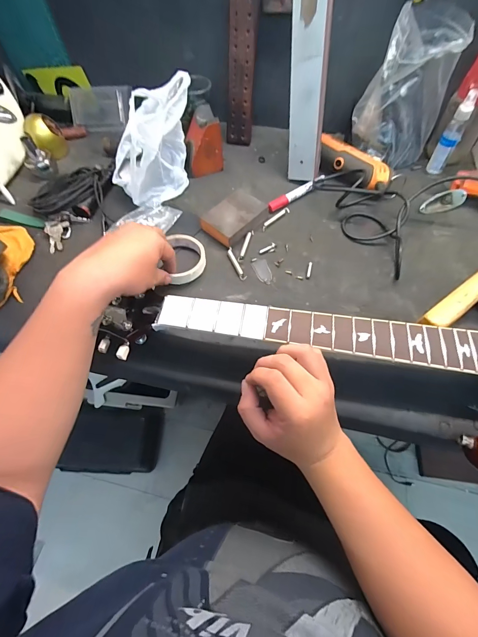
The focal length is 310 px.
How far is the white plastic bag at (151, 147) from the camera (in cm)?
53.7
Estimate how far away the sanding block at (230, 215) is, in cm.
53.1
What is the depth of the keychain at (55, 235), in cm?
53.3
